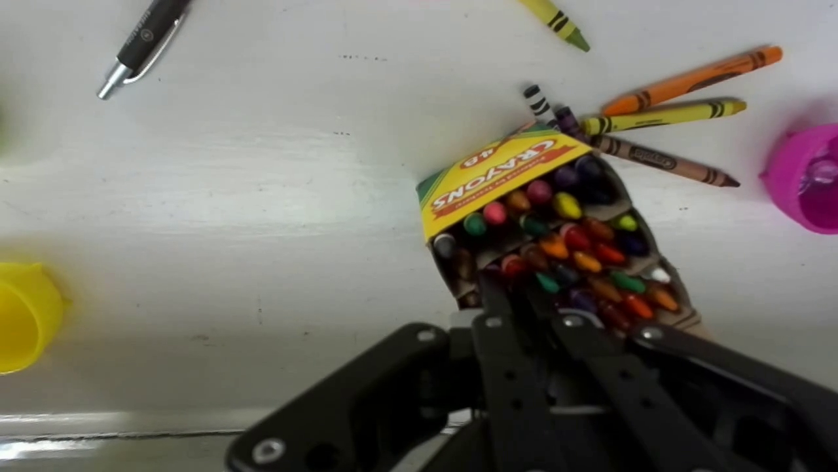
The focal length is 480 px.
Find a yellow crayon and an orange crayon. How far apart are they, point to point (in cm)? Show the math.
Yellow crayon: pixel (600, 125), depth ≈ 25.3 cm
Orange crayon: pixel (761, 58), depth ≈ 24.5 cm
Difference in the image plane ≈ 8.5 cm
Depth difference = 25.3 - 24.5 = 0.8 cm
Distance = sqrt(difference in the image plane^2 + depth difference^2) = sqrt(8.5^2 + 0.8^2) = 8.5 cm
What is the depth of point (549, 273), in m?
0.171
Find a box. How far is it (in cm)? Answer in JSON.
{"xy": [519, 159], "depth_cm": 20.5}
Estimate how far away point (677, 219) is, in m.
0.284
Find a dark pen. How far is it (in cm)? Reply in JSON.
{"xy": [161, 20], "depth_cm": 22.4}
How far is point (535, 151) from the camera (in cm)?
20.4
